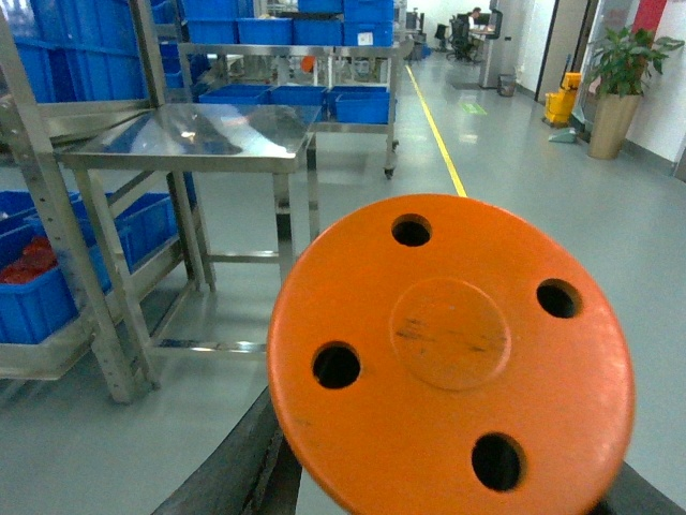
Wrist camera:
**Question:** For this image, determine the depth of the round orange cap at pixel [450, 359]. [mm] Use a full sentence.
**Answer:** The round orange cap at pixel [450, 359] lies at roughly 77 millimetres from the camera.

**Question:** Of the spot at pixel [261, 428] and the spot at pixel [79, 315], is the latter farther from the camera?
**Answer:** yes

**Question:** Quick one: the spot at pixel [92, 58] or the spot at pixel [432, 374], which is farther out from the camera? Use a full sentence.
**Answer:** When the spot at pixel [432, 374] and the spot at pixel [92, 58] are compared by camera distance, the farther is the spot at pixel [92, 58].

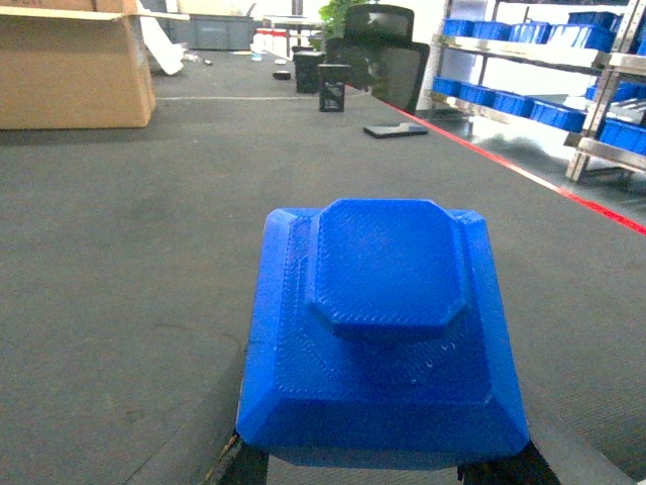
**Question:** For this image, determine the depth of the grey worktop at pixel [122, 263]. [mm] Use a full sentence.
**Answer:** The grey worktop at pixel [122, 263] lies at roughly 505 millimetres from the camera.

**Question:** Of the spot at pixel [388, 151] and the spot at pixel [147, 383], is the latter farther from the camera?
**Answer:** no

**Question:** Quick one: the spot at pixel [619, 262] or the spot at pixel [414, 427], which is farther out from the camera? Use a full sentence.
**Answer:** When the spot at pixel [414, 427] and the spot at pixel [619, 262] are compared by camera distance, the farther is the spot at pixel [619, 262].

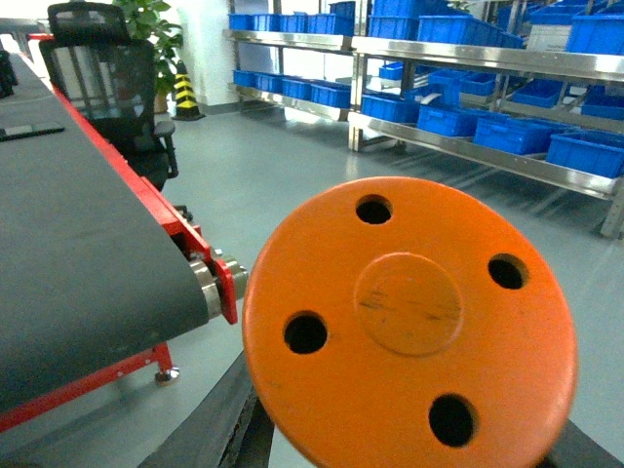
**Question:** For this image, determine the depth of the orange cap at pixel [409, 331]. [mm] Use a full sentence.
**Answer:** The orange cap at pixel [409, 331] lies at roughly 75 millimetres from the camera.

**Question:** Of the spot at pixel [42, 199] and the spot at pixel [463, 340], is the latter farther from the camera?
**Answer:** no

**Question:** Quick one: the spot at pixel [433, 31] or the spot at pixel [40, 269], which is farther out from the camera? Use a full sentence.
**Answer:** When the spot at pixel [40, 269] and the spot at pixel [433, 31] are compared by camera distance, the farther is the spot at pixel [433, 31].

